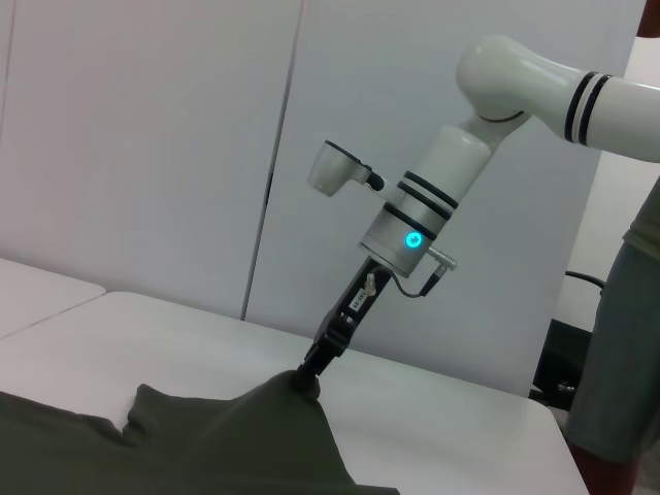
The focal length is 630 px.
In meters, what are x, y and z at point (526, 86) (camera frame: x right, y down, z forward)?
(0.158, -0.128, 0.491)

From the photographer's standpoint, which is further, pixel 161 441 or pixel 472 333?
pixel 472 333

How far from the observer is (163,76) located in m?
0.81

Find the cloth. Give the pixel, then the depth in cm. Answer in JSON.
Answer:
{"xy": [258, 434], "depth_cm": 52.7}

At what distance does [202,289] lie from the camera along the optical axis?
33.55 inches

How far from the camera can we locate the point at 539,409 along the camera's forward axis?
2.496 feet

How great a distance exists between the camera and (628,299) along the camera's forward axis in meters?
1.09

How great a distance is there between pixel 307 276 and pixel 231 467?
14.65 inches

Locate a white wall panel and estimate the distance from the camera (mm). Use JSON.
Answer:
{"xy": [155, 155], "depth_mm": 832}

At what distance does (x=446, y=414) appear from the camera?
0.69 metres

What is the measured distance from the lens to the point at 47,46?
832 mm

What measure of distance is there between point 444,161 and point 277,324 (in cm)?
40.1

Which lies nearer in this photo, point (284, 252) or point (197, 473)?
point (197, 473)

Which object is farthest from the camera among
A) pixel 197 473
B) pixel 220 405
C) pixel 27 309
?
pixel 27 309

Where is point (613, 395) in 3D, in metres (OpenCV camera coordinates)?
(0.519, 0.258, 1.135)

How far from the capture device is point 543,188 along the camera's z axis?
77.2cm

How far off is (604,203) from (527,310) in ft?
4.83

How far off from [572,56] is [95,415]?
63.9 cm

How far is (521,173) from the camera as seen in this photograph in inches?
30.37
